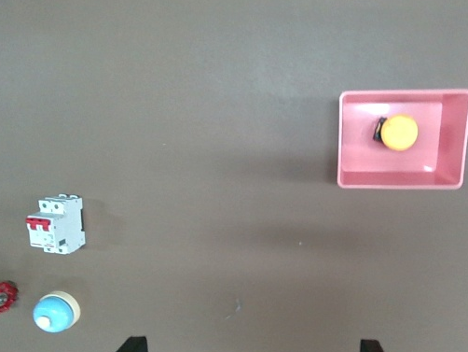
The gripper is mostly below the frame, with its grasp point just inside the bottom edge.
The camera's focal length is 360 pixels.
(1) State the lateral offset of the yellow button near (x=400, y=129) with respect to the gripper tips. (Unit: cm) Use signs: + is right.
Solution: 14.2
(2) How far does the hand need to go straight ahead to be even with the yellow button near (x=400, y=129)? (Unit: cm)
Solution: 24.2
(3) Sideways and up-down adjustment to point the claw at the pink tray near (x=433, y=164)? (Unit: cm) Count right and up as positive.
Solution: (21.6, 9.2)
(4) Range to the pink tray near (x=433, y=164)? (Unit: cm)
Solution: 47.9
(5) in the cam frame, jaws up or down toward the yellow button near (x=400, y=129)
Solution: up
